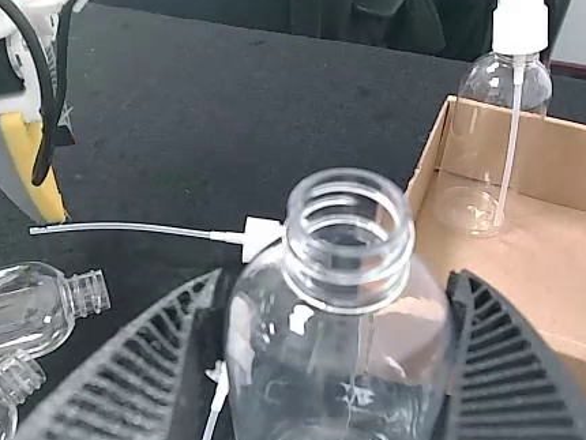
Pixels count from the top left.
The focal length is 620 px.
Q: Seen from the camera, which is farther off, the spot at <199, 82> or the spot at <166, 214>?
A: the spot at <199, 82>
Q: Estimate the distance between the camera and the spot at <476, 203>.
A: 331 mm
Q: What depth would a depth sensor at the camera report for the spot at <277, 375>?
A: 108 mm
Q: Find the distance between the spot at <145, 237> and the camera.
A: 338 mm
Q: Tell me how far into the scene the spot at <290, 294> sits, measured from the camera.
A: 107 mm
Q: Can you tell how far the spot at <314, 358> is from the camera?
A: 105 mm
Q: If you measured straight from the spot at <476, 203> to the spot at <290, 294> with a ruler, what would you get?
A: 246 mm
